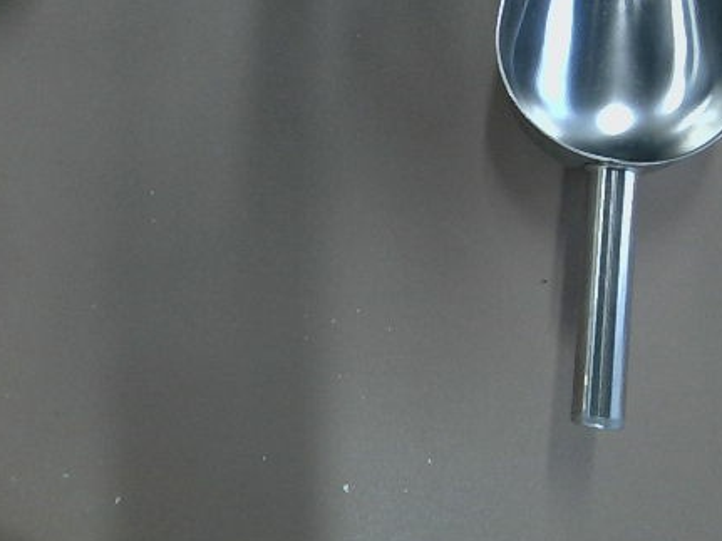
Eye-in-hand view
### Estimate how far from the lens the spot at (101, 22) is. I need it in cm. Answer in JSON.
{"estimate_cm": 33.1}

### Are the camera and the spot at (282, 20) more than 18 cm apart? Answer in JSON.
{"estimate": true}

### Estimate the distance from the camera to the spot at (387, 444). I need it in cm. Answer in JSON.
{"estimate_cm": 33.1}

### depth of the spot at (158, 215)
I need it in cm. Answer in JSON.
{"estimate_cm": 33.3}

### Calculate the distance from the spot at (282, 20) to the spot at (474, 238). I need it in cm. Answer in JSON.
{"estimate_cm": 12.4}

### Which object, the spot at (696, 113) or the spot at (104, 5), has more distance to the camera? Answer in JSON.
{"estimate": "spot at (104, 5)"}

